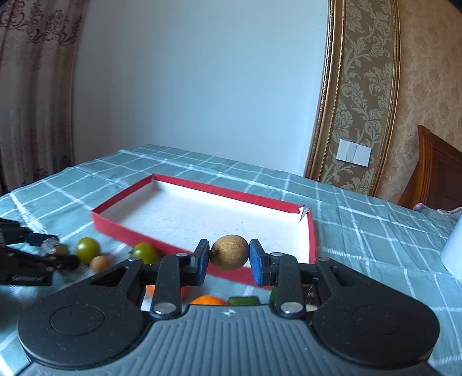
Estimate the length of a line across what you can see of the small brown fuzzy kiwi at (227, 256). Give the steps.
Real size ≈ 2.5 cm
Endpoints: (221, 269), (238, 235)
Size in pixels = sqrt((238 - 221)^2 + (269 - 235)^2) = 38 px
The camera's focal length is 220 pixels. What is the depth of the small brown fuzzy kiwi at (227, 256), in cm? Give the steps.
Distance = focal length * real size / size in pixels = 220 * 2.5 / 38 = 14.5 cm
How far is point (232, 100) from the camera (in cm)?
87.3
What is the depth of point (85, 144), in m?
0.99
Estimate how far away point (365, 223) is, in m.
0.44
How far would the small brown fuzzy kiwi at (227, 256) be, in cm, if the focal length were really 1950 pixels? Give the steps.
Distance = focal length * real size / size in pixels = 1950 * 2.5 / 38 = 128.3 cm
